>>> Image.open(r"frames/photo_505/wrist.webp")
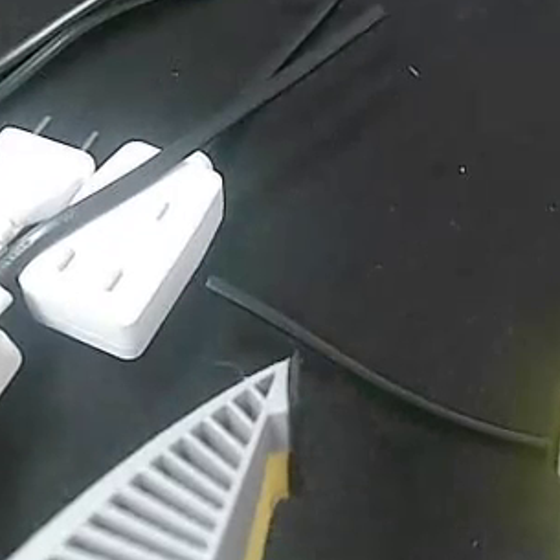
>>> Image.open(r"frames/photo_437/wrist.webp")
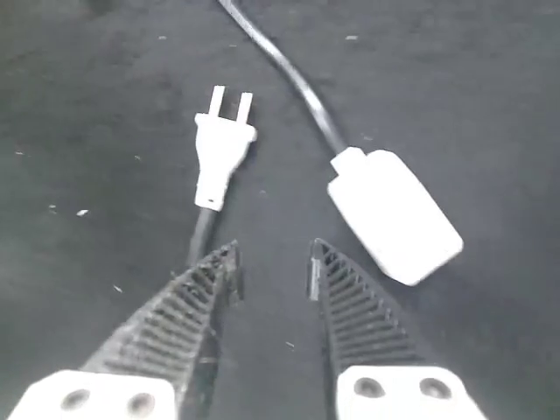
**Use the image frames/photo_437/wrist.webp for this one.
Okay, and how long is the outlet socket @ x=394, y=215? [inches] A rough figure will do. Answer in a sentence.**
The length of the outlet socket @ x=394, y=215 is about 2 inches.

